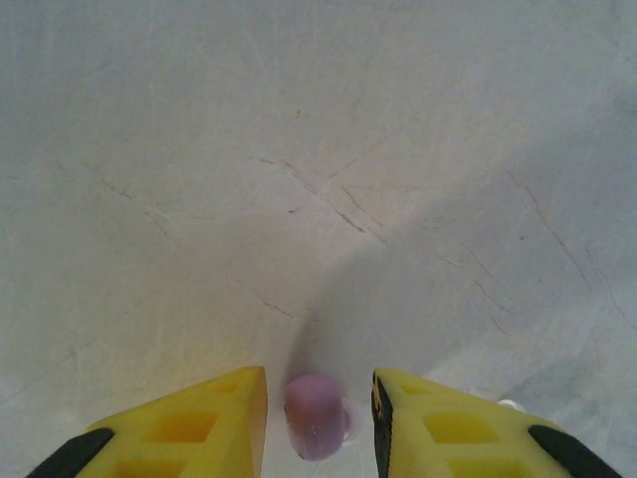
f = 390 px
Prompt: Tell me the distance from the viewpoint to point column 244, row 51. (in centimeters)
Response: Roughly 7.5 cm from the viewpoint.

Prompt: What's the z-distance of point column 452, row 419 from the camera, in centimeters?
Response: Somewhere near 7.0 cm.

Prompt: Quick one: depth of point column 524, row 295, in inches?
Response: 5.3 in from the camera.

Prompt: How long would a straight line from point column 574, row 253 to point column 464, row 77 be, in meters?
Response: I get 0.084 m.

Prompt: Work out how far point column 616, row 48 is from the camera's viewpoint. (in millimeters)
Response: 120 mm from the camera.

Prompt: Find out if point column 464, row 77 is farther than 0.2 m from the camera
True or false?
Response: False

